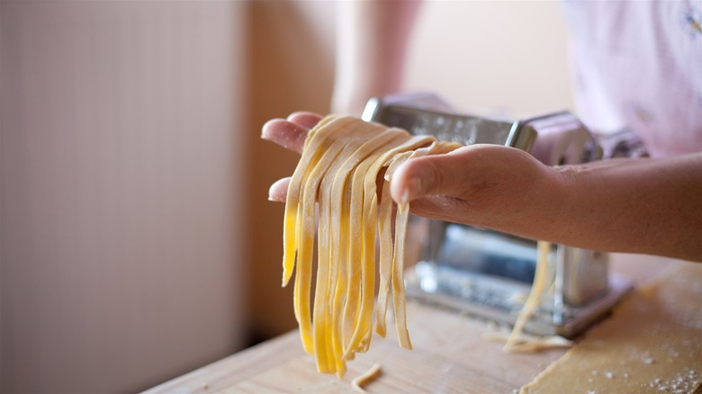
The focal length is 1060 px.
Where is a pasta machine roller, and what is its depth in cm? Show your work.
Location: (494, 253)
Opposite edges: (424, 94), (567, 336)
Apparent size = √((567 − 424)² + (336 − 94)²) = 281 px
True size ≈ 19.0 cm
Distance from the camera = focal length × true size ÷ apparent size = 1060 × 19.0 ÷ 281 = 71.7 cm
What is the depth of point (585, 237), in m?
0.59
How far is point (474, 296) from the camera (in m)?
0.73
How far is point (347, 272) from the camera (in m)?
0.56
